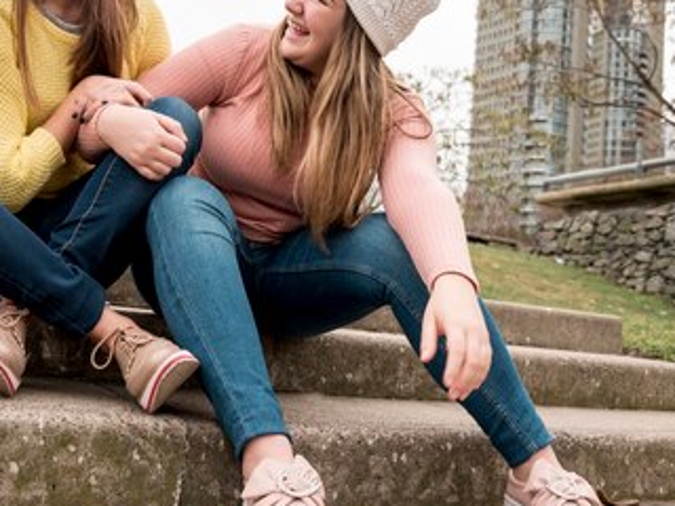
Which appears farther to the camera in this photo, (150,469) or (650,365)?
(650,365)

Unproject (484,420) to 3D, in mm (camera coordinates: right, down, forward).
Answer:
(292, 339, 1744)

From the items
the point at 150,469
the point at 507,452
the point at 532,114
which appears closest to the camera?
the point at 150,469

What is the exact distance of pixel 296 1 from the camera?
1787 millimetres

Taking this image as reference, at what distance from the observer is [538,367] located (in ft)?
9.08

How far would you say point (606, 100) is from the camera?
14.6 m

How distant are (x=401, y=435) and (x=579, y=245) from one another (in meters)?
9.11

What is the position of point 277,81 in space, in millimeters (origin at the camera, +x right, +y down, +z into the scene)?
(-134, -380, 1784)

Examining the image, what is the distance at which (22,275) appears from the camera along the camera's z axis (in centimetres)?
148

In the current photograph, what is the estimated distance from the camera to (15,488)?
1333 mm

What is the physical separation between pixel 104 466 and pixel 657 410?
7.62 feet

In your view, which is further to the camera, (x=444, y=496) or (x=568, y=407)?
(x=568, y=407)

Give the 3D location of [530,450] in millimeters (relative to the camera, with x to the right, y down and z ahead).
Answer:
(384, 396, 1750)

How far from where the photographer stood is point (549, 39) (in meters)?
14.5

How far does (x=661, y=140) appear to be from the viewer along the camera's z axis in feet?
56.2

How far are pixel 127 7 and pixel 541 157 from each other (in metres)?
13.9

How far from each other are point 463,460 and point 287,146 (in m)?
0.80

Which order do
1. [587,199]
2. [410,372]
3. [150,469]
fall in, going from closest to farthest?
[150,469], [410,372], [587,199]

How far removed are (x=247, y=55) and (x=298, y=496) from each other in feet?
3.29

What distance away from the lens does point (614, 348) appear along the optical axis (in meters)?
3.88

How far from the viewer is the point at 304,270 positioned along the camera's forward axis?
178cm

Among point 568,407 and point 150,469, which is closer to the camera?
point 150,469

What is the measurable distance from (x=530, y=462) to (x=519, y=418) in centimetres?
10
